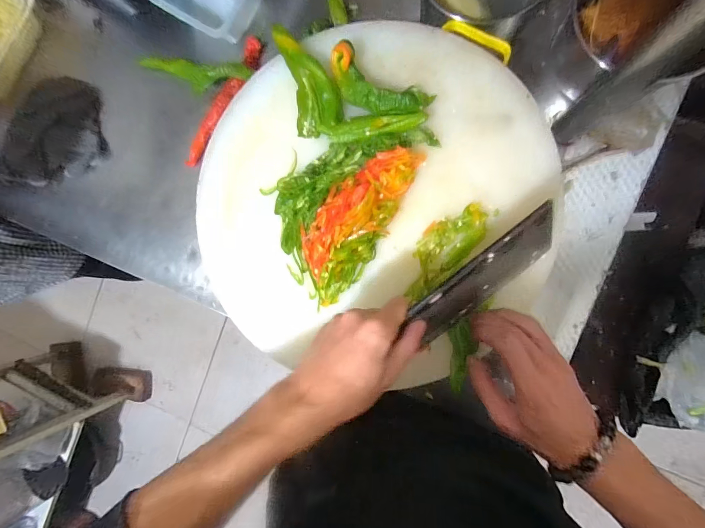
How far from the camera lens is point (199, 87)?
515 millimetres

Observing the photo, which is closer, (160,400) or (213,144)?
(213,144)

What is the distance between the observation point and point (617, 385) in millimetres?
604

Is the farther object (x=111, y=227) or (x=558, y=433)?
(x=111, y=227)

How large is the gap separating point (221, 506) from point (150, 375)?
1.502 metres

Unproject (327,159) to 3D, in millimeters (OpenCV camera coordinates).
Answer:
(-29, -121, 390)

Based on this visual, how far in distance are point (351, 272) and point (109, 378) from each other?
1.530 m

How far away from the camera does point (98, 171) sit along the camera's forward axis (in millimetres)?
571

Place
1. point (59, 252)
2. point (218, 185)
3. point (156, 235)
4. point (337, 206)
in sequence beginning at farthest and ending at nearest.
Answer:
point (59, 252), point (156, 235), point (218, 185), point (337, 206)

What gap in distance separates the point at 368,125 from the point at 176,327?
146.0 centimetres

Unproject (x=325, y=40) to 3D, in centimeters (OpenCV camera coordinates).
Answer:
(-3.0, -25.2, 38.1)

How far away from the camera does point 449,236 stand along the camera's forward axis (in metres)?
0.370

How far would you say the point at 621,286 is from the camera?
60.3cm

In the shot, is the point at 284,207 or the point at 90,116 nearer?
the point at 284,207

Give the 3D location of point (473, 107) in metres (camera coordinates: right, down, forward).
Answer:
(0.134, -0.173, 0.372)

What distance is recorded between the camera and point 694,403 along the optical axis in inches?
23.82

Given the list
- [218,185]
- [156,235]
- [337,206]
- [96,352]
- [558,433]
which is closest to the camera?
[558,433]

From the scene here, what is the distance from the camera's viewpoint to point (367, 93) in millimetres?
368

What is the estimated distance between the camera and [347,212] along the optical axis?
0.369 m

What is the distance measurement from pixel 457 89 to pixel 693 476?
5.124ft

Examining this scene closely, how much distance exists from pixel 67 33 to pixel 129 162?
271 mm

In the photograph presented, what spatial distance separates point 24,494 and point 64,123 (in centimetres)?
123.1

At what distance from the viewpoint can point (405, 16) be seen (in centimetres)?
49.4
